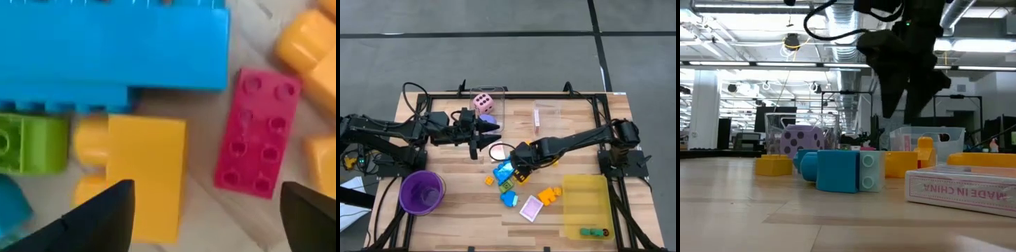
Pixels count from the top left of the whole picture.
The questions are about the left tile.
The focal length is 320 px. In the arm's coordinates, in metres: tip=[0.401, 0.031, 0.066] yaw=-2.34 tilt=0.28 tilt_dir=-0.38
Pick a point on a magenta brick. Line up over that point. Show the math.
Magenta brick: at (257, 133)
Spot straight below the gripper: (212, 158)
Error right in the image ≈ 0.023 m
Error up in the image ≈ 0.017 m
Image right, in the arm's axes = (cos(yaw), sin(yaw)) = (cos(-2.34), sin(-2.34)) = (-0.696, -0.718)
Image up, in the arm's axes = (-sin(yaw), cos(yaw)) = (0.718, -0.696)
Move = error right × image right + error up × image up = 0.023 × (-0.696, -0.718) + 0.017 × (0.718, -0.696) = (-0.004, -0.028) m
New position = tip + move = (0.401, 0.031) + (-0.004, -0.028) = (0.397, 0.003) m
Length of the move = √((-0.004)² + (-0.028)²) = 0.028 m
Already lined up (within 0.02 m)? 0.028 ≥ 0.02, so no
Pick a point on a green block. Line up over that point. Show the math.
Green block: at (3, 143)
Spot straight below the gripper: (212, 158)
Error right in the image ≈ -0.116 m
Error up in the image ≈ 0.009 m
Image right, in the arm's axes = (cos(yaw), sin(yaw)) = (cos(-2.34), sin(-2.34)) = (-0.696, -0.718)
Image up, in the arm's axes = (-sin(yaw), cos(yaw)) = (0.718, -0.696)
Move = error right × image right + error up × image up = -0.116 × (-0.696, -0.718) + 0.009 × (0.718, -0.696) = (0.087, 0.077) m
New position = tip + move = (0.401, 0.031) + (0.087, 0.077) = (0.488, 0.108) m
Length of the move = √(0.087² + 0.077²) = 0.116 m
Already lined up (within 0.02 m)? 0.116 ≥ 0.02, so no
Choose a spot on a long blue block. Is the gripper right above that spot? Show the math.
Long blue block: at (100, 34)
Spot straight below the gripper: (212, 158)
Error right in the image ≈ -0.053 m
Error up in the image ≈ 0.063 m
Image right, in the arm's axes = (cos(yaw), sin(yaw)) = (cos(-2.34), sin(-2.34)) = (-0.696, -0.718)
Image up, in the arm's axes = (-sin(yaw), cos(yaw)) = (0.718, -0.696)
Move = error right × image right + error up × image up = -0.053 × (-0.696, -0.718) + 0.063 × (0.718, -0.696) = (0.082, -0.006) m
New position = tip + move = (0.401, 0.031) + (0.082, -0.006) = (0.483, 0.025) m
Length of the move = √(0.082² + (-0.006)²) = 0.082 m
Lined up (within 0.02 m)? 0.082 ≥ 0.02, so no
